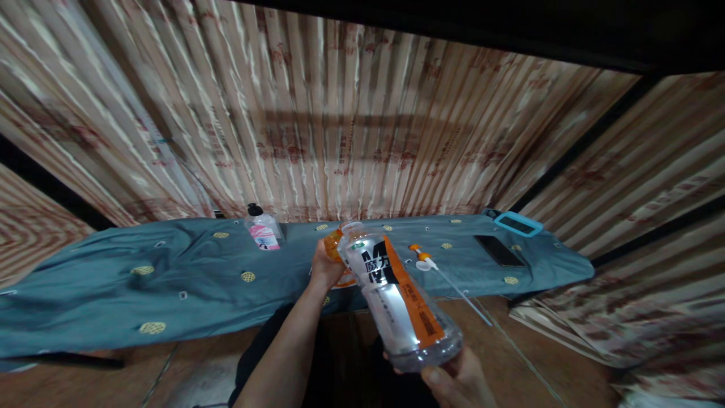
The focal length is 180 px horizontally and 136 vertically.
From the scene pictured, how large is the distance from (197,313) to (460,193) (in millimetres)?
1424

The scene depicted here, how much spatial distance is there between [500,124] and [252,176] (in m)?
1.38

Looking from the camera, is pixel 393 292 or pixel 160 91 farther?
pixel 160 91

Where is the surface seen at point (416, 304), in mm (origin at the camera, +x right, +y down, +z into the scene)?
(65, 138, 198)

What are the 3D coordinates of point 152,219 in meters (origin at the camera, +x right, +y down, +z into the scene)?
(-1.173, 0.082, 1.045)

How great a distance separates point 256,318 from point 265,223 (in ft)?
0.91

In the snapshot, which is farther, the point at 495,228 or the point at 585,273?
the point at 495,228

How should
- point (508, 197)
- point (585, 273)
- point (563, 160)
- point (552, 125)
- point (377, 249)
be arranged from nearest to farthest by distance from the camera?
point (377, 249) < point (585, 273) < point (563, 160) < point (552, 125) < point (508, 197)

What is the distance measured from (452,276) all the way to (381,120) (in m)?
0.85

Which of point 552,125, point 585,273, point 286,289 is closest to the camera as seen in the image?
point 286,289

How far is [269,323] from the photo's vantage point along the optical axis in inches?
12.98

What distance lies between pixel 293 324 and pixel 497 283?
0.56 m

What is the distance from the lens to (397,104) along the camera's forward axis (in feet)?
2.56

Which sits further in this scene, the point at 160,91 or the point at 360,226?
the point at 160,91

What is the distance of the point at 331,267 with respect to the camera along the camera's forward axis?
1.094 ft

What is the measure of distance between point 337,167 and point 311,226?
0.48 meters

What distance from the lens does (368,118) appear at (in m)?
0.83

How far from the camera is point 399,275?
0.23 metres

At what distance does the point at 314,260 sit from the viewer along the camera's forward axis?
35.2 centimetres

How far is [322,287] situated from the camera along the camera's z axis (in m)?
0.31

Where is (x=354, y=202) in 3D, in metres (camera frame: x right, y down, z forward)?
(-0.014, -0.048, 1.066)

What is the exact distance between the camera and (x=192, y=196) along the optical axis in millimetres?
995

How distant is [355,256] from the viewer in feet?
0.81
